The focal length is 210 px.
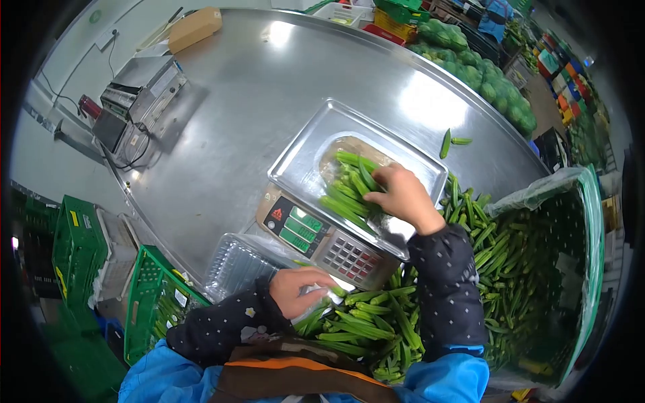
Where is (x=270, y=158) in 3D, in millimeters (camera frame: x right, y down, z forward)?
(-147, -106, 542)

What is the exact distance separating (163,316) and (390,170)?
855 mm

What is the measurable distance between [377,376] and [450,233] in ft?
1.491

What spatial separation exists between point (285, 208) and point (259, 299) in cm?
23.2

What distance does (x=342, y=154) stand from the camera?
39.1 cm

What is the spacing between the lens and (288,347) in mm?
309

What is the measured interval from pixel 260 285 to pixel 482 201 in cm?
65.9

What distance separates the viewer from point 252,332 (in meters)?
0.218

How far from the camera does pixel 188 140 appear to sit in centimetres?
56.3

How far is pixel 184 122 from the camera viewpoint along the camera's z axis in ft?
1.904

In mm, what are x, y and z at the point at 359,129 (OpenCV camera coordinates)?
(79, -152, 443)

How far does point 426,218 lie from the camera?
0.257m

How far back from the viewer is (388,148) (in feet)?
1.428

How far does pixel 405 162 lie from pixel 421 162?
0.040 metres

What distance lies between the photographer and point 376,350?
0.378m

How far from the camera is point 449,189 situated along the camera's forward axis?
533mm

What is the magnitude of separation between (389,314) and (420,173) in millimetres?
320

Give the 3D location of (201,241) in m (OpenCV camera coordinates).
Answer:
(-0.338, 0.121, 0.486)
